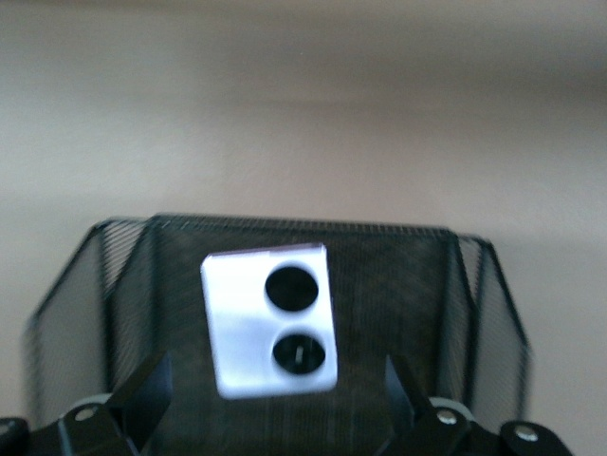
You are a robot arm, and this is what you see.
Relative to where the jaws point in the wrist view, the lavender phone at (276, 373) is 0.03 metres down.
